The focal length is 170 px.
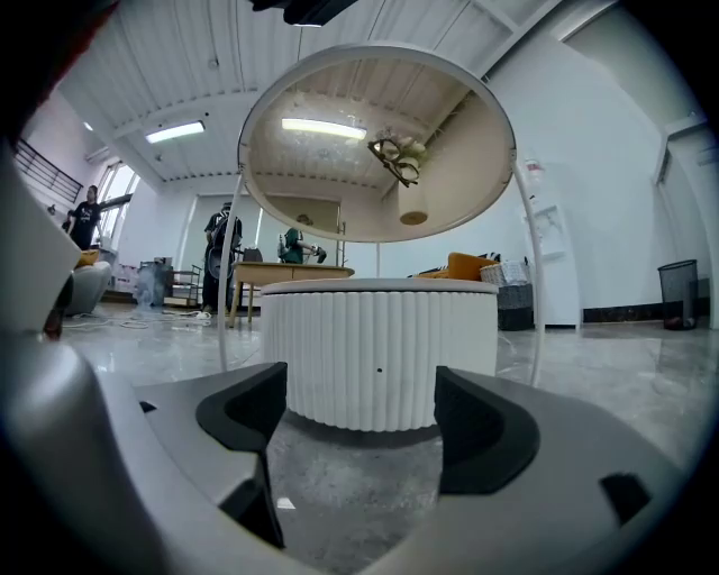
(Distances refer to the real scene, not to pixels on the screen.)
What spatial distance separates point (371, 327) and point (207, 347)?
724 mm

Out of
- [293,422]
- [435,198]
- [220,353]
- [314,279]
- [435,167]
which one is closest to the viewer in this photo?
[293,422]

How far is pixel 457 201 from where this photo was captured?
0.377m

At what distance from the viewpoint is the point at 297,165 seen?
0.285 m

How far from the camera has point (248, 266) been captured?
107.4 centimetres

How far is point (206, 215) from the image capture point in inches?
120.28

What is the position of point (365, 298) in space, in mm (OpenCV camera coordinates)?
(8, 12, 143)

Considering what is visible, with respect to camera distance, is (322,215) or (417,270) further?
(417,270)

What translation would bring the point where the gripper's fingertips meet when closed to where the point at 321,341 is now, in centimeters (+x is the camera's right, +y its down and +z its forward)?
(-2.4, 0.0, 4.2)

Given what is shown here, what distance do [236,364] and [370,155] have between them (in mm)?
626

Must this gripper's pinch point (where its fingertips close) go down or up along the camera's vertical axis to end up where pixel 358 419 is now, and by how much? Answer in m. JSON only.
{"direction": "down", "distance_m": 0.071}

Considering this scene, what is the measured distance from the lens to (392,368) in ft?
0.436

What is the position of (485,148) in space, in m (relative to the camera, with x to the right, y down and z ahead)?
(0.221, -0.231, 0.198)

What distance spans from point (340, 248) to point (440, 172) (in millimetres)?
3570

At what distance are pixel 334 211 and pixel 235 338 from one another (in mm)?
763

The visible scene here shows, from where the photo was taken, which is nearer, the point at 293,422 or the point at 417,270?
the point at 293,422

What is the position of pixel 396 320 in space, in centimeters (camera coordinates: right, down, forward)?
(3.3, 3.1, 13.7)

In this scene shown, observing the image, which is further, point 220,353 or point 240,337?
point 240,337

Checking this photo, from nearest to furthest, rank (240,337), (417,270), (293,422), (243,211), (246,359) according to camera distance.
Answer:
(293,422), (246,359), (240,337), (417,270), (243,211)

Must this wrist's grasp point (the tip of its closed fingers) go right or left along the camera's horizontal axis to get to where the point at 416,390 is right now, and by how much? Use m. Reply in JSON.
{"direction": "right", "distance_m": 0.060}

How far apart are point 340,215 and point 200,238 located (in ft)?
14.276

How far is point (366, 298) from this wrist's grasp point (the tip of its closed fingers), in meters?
0.057

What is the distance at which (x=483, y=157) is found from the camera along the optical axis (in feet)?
0.721

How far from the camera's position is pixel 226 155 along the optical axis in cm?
240.8

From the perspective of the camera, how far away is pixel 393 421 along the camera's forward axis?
0.414ft

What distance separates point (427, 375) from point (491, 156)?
365 millimetres

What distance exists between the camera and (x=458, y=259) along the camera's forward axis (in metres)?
1.109
